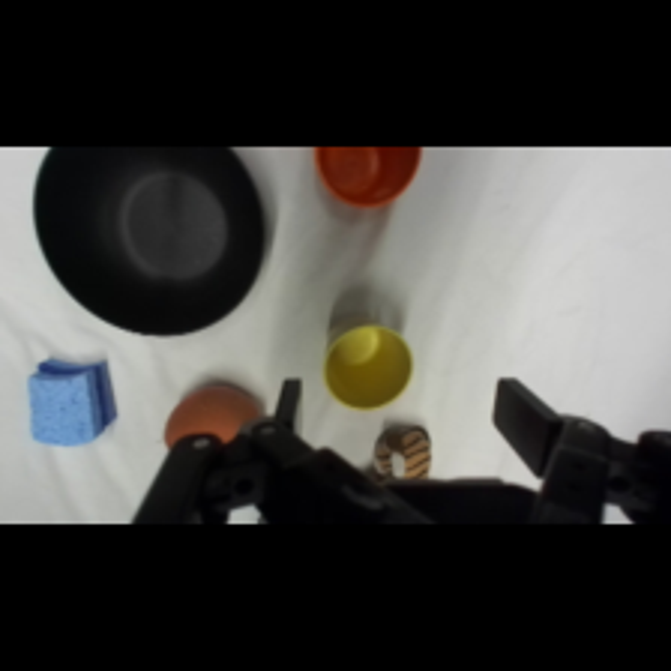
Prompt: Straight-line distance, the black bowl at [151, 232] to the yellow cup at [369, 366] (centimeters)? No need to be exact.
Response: 25 centimetres

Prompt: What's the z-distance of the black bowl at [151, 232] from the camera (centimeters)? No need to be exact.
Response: 34 centimetres

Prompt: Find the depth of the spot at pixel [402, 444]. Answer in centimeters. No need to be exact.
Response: 39 centimetres

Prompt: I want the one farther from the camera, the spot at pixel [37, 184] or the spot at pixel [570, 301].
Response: the spot at pixel [570, 301]

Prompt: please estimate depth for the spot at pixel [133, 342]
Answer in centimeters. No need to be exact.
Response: 37 centimetres

